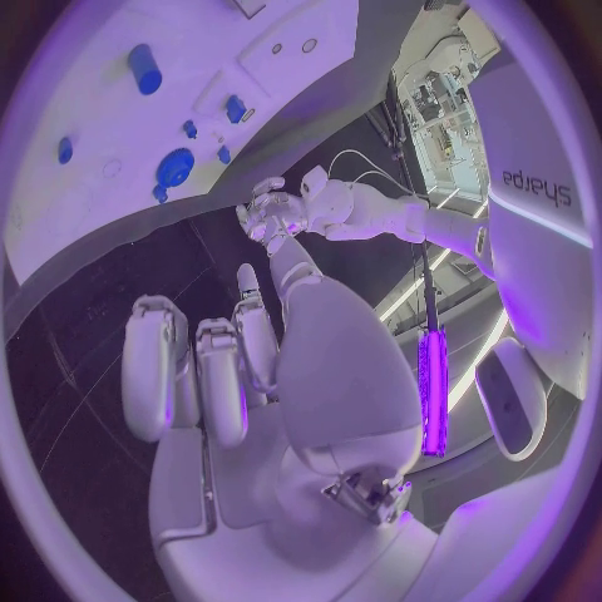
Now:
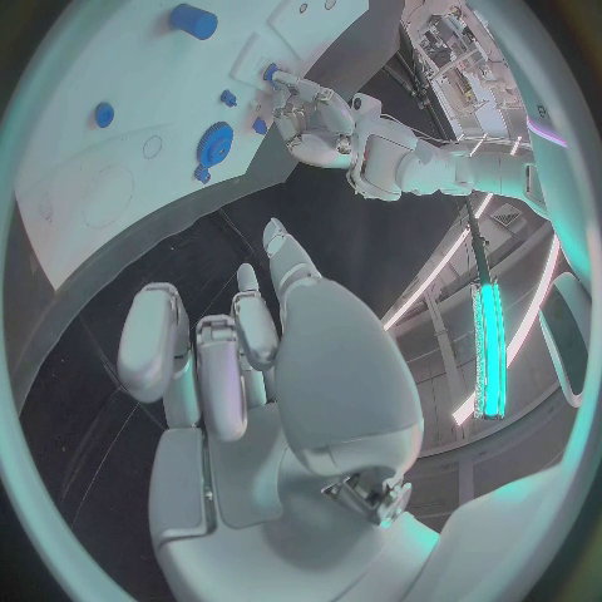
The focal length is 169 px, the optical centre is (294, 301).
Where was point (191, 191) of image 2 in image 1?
[148, 206]
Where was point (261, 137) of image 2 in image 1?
[224, 165]
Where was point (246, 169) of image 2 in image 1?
[209, 190]
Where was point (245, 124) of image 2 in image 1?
[207, 152]
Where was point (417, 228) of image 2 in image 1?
[375, 267]
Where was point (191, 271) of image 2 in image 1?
[148, 273]
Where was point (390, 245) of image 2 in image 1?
[348, 279]
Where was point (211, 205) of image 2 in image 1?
[170, 218]
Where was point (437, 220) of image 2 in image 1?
[396, 261]
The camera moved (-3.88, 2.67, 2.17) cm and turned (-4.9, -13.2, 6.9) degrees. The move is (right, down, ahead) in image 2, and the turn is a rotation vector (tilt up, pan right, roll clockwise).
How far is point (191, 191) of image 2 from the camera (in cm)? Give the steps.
Same point in image 1: (148, 206)
Lens distortion: too large to triangulate
Estimated depth ≈ 23.6 cm
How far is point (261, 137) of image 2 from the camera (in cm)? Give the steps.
Same point in image 1: (224, 165)
Lens distortion: too large to triangulate
Estimated depth ≈ 29.1 cm
